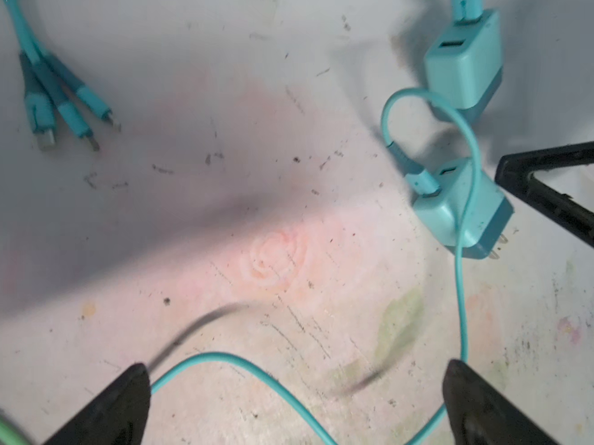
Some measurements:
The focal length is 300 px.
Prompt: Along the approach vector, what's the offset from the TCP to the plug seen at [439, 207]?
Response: 0.088 m

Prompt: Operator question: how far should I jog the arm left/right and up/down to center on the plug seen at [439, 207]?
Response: 0.084 m to the right, then 0.008 m up

